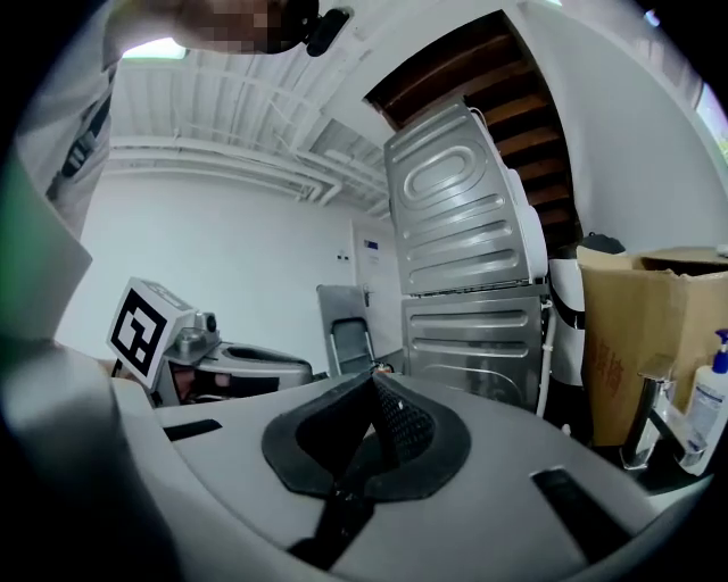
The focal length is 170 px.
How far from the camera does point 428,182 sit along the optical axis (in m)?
0.595

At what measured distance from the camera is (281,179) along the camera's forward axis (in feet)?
5.451

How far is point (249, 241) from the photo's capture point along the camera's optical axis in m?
1.501

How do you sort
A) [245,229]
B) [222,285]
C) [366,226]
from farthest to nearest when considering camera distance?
[366,226] → [245,229] → [222,285]

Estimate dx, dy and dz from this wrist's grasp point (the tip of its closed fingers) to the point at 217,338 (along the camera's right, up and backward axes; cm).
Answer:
(-15.9, -0.1, -4.0)

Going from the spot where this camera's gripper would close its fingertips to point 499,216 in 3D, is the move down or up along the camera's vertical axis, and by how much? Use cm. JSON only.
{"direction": "up", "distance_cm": 27.2}

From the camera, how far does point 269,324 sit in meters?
1.532

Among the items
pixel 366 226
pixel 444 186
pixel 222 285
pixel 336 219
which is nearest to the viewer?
pixel 444 186

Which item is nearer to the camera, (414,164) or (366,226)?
(414,164)

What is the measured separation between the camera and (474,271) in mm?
489

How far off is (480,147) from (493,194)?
0.198m

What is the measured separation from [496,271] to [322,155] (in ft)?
6.285

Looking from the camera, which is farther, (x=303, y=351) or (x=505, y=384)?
(x=303, y=351)

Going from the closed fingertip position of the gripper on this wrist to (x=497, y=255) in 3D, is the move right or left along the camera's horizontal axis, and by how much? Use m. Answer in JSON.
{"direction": "right", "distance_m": 0.385}

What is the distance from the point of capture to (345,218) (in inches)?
92.25

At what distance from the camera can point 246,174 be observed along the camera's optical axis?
1.389 meters

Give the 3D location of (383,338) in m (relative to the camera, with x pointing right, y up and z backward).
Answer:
(0.200, -0.737, -2.496)

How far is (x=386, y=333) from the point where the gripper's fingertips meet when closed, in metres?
2.527

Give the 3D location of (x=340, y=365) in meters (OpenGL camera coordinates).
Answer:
(-0.310, -0.800, -1.686)

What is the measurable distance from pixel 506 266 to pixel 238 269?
6.347ft

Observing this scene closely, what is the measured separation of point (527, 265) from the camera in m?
0.377

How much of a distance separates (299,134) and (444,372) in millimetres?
1875

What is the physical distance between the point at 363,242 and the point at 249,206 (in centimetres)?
157.1

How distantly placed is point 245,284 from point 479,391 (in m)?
1.877

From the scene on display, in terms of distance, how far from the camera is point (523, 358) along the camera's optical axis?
374 mm

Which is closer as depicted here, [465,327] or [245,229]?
[465,327]

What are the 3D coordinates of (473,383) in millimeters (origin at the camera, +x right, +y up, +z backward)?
(341, -314, -475)
